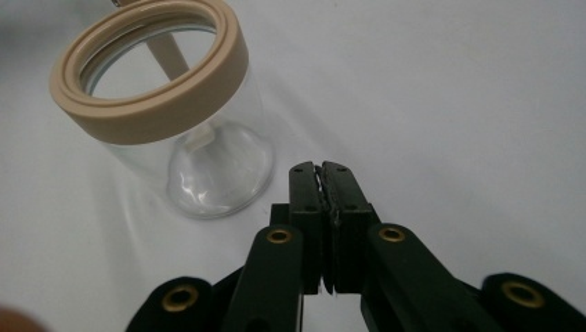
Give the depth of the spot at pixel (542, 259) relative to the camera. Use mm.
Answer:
about 147 millimeters
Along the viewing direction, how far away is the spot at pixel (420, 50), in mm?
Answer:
about 237 millimeters
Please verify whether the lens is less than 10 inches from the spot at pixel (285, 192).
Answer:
yes
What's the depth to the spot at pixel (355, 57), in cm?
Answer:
about 24.1 centimeters
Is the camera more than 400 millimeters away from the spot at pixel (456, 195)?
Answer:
no
